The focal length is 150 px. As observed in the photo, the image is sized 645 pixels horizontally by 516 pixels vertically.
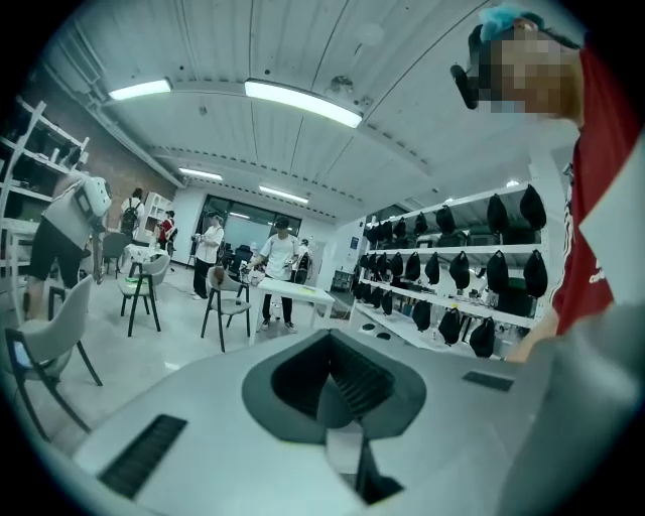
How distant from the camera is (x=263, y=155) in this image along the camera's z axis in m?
2.546

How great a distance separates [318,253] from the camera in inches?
192.18

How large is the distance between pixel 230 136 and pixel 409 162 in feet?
9.712

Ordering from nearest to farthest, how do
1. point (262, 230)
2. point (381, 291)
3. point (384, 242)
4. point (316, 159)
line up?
point (381, 291)
point (384, 242)
point (316, 159)
point (262, 230)

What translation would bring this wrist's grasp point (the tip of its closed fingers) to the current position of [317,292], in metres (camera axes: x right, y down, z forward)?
(-0.103, 0.390, 1.692)

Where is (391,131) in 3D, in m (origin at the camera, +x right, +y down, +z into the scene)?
(0.830, -1.580, 1.521)

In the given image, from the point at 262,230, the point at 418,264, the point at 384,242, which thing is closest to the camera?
the point at 418,264

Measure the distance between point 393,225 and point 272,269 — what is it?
1.722m

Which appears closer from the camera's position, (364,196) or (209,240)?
(209,240)

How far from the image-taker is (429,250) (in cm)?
121.9

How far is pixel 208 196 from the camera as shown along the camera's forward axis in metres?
4.047

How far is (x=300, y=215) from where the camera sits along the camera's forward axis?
4816mm

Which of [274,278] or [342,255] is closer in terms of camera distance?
[274,278]

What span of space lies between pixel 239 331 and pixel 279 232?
142.8cm

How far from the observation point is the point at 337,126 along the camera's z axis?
4.898 ft

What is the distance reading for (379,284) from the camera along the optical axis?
5.737ft

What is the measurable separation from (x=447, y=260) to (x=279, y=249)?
200.9 centimetres

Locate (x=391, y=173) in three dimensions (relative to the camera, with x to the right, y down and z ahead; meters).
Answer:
(1.153, -1.449, 2.369)

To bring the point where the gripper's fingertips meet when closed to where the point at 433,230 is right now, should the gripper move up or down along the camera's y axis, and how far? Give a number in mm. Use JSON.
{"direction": "up", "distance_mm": 378}

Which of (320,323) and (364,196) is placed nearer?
(320,323)

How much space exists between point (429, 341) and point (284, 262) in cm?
188.0

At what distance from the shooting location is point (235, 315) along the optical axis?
6.780 feet

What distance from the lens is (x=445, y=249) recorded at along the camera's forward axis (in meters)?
1.074

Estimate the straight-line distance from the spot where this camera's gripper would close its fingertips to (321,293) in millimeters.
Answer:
1721

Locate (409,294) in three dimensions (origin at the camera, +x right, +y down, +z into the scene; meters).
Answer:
(0.799, 0.370, 1.324)

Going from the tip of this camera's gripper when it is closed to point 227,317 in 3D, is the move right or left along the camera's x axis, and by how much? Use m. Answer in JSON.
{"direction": "left", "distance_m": 1.443}

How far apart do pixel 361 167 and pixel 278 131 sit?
4.890 feet
